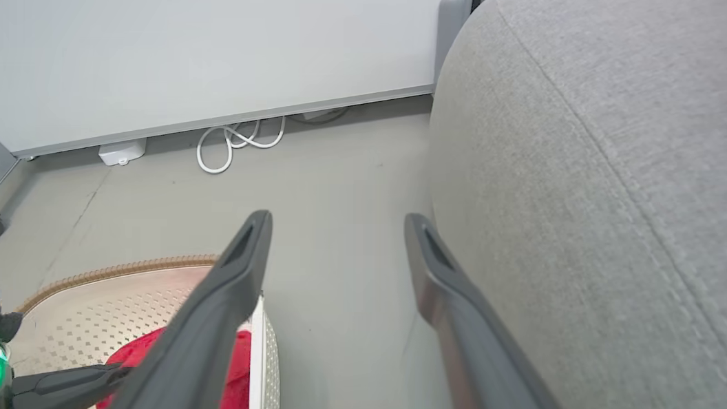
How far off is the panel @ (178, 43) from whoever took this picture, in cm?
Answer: 53.4 cm.
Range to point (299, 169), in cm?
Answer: 65.1 cm.
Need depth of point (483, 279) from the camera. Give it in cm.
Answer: 23.8 cm.
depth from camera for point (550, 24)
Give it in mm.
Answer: 230 mm.
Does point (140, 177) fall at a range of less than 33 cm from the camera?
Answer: Nope.
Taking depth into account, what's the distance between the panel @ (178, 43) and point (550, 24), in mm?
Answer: 550 mm.
